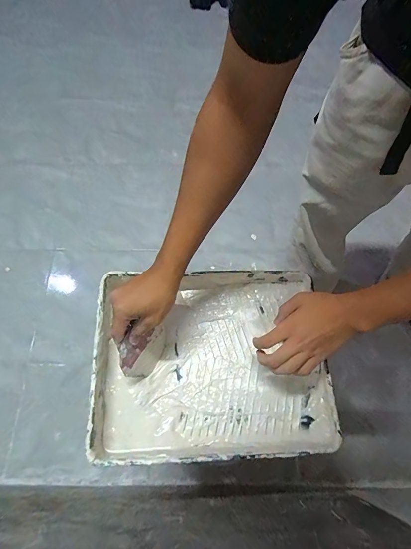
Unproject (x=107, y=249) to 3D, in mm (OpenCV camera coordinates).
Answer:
(-341, -87, 1075)

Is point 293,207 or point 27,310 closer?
point 27,310

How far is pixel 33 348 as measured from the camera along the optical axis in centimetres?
97.2

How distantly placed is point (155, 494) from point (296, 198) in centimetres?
101.7

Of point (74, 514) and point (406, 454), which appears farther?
point (406, 454)

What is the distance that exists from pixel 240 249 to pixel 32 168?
921mm

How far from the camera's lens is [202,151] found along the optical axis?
34.2 centimetres

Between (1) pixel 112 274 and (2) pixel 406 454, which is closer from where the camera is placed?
(1) pixel 112 274

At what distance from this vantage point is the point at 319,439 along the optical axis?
0.457 metres

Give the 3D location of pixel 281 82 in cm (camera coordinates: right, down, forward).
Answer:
(8.0, -20.1, 32.5)

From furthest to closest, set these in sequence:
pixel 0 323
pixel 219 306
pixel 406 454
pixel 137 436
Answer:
pixel 0 323 > pixel 406 454 > pixel 219 306 > pixel 137 436

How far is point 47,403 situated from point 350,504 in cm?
82.5

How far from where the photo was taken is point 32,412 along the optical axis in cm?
89.9

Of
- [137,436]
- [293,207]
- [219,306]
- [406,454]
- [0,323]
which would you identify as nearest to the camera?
[137,436]

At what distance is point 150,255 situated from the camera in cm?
111.9

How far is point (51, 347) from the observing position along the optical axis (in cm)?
97.1

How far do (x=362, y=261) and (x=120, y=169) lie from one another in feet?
3.240

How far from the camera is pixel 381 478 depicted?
2.759ft

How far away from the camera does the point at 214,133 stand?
13.10 inches

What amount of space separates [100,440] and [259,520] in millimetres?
339

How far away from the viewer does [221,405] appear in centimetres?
48.5

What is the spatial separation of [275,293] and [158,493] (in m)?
0.564

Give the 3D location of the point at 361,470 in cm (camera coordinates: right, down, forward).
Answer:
(42.8, 53.5, 84.7)
